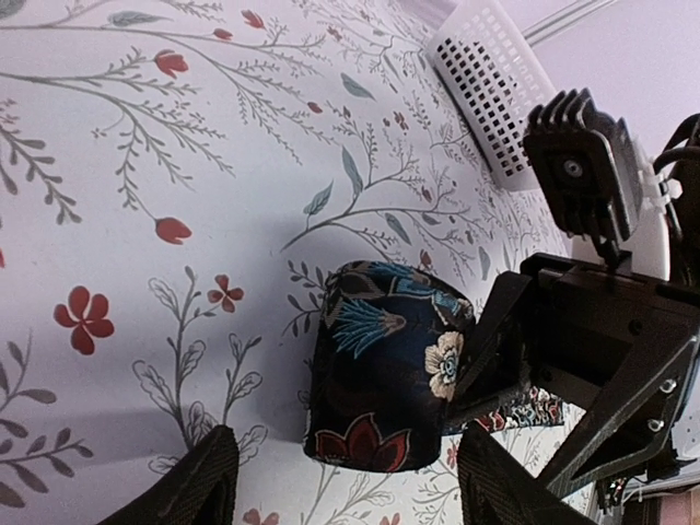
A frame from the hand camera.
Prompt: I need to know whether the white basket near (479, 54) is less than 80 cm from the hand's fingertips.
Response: Yes.

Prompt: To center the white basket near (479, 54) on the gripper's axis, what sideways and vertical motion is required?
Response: Right by 13.3 cm, up by 13.4 cm.

